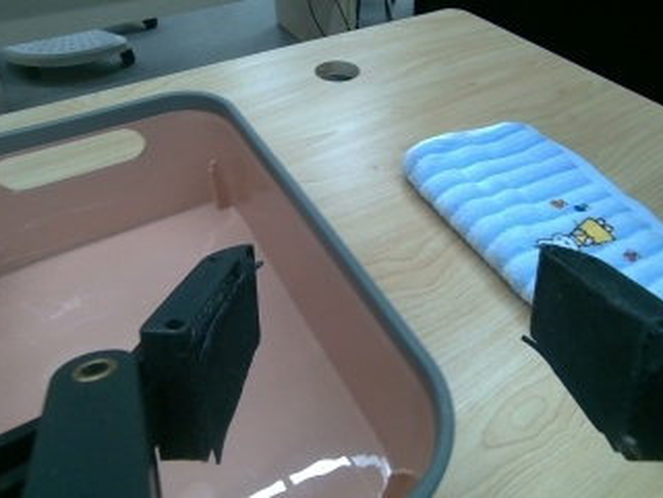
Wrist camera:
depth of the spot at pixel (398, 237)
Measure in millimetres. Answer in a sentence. Relative to the camera, the spot at pixel (398, 237) sits at a depth of 321 millimetres.
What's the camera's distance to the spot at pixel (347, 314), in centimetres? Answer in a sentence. From where the picture was taken, the spot at pixel (347, 314) is about 20.5 centimetres away.
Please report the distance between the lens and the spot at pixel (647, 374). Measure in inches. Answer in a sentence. From the lens, the spot at pixel (647, 374) is about 2.6 inches away.
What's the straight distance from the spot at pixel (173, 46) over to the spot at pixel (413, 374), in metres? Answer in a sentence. Between the spot at pixel (173, 46) and the spot at pixel (413, 374), the distance is 1.995 metres.
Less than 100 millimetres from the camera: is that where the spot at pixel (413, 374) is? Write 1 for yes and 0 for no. 0
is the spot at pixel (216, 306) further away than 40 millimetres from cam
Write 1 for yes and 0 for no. 1
